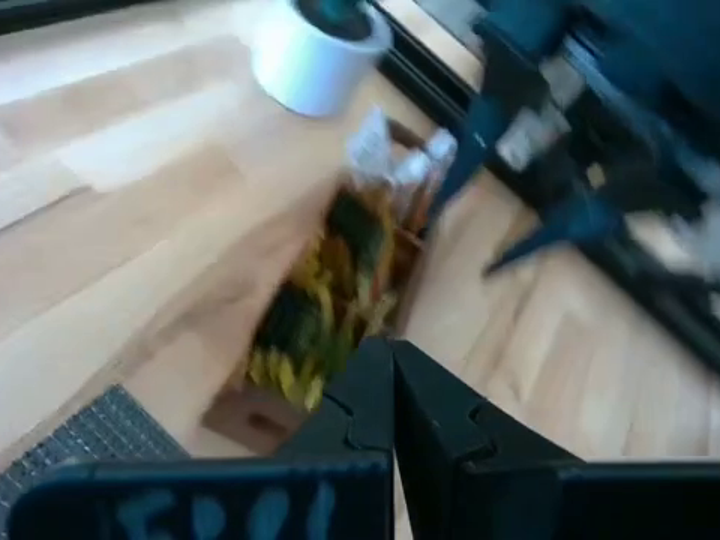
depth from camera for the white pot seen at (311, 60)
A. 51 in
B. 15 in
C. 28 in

B. 15 in

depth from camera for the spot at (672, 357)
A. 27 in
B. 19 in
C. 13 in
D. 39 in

B. 19 in

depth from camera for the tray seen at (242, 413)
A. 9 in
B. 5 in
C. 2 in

A. 9 in

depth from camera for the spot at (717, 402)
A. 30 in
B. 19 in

B. 19 in

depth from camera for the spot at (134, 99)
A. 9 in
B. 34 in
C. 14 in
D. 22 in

C. 14 in

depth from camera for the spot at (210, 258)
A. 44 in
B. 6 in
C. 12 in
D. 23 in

C. 12 in

